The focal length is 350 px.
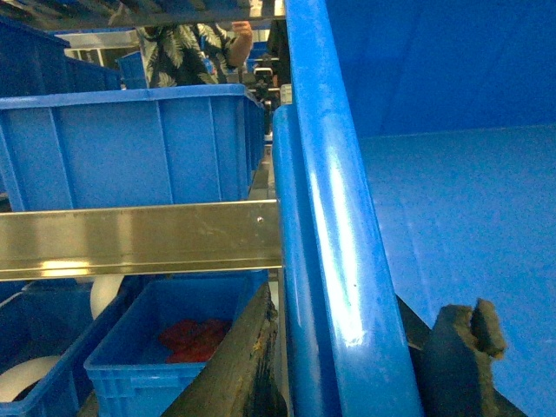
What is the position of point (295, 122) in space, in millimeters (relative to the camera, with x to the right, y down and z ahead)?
(3, -28, 105)

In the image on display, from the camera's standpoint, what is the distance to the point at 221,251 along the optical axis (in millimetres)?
468

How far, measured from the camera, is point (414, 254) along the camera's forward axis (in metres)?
0.251

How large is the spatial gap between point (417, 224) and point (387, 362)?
21.3 centimetres

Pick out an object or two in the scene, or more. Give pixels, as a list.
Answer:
- steel shelf rail (130, 239)

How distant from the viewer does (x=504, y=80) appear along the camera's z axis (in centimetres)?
24.7

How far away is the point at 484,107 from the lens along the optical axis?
274mm

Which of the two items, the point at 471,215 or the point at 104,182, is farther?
the point at 104,182

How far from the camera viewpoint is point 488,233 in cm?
25.7

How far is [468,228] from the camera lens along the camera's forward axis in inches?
10.22

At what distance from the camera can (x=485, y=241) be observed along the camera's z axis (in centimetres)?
25.4

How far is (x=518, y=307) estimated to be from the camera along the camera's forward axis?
230mm

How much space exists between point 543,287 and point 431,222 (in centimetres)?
8.3

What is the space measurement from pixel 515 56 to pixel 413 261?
0.486 ft

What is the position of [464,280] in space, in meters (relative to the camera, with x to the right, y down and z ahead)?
(0.122, 0.045, 0.240)

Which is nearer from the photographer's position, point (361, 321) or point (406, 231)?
point (361, 321)

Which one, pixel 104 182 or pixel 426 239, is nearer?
pixel 426 239

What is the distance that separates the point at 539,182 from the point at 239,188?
0.353 meters
